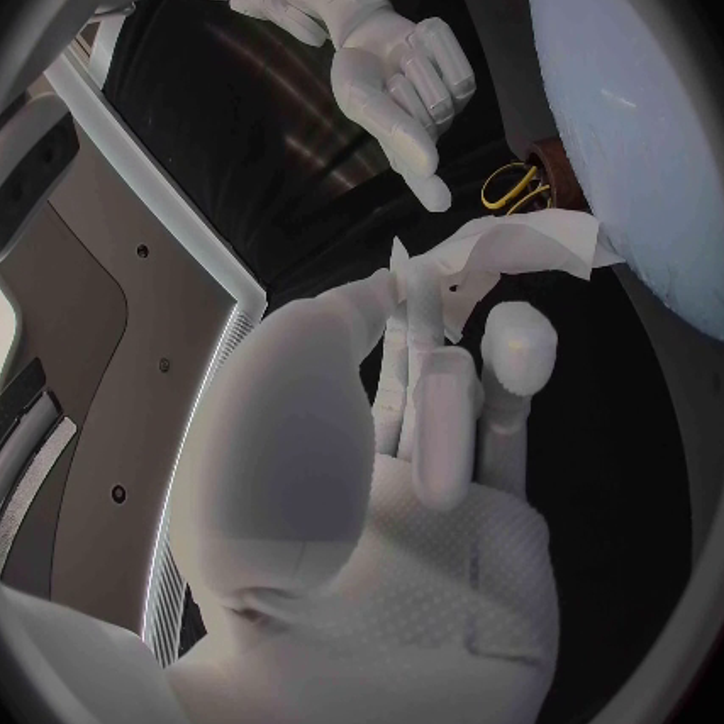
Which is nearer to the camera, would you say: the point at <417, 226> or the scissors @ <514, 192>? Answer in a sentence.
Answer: The scissors @ <514, 192> is nearer the lens.
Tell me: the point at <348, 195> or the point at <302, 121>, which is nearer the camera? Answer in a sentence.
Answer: That would be the point at <302, 121>.
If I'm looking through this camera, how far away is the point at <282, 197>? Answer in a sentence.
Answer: Its depth is about 107.9 cm.
